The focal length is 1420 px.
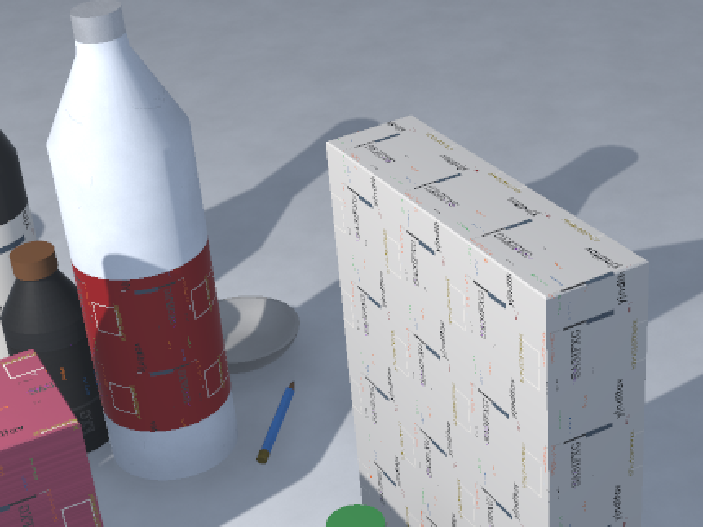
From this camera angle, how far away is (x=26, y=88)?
1572mm

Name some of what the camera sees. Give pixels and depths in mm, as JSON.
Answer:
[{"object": "bowl", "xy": [256, 330], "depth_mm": 1078}, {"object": "bottle", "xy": [141, 256], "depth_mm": 851}]

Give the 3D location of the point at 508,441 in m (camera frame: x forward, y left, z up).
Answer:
(0.647, -0.071, -0.080)

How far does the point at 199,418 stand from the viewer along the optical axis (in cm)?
92.0

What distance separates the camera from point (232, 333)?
1078 millimetres

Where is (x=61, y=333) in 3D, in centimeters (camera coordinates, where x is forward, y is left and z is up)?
(91.9, 19.0, -4.6)

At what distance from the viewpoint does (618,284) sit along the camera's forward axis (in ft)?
1.949

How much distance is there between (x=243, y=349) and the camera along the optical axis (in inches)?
41.67

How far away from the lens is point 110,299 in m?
0.868

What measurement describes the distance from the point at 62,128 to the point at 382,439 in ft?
0.860

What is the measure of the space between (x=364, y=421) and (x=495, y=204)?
19.6cm

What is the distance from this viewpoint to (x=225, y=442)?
947 millimetres

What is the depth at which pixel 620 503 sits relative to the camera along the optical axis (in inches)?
25.70
